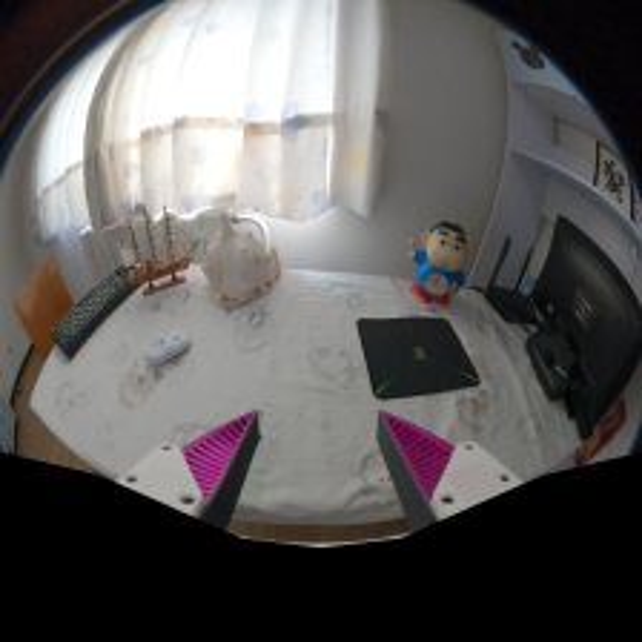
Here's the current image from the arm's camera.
| the surface at column 267, row 460 to the white patterned tablecloth at column 302, row 388 straight line (mm) | 140 |
| camera depth of the surface at column 351, row 130 (mm) | 604 |
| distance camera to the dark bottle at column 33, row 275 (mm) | Not found |
| distance from camera to the surface at column 164, row 259 (mm) | 548 |
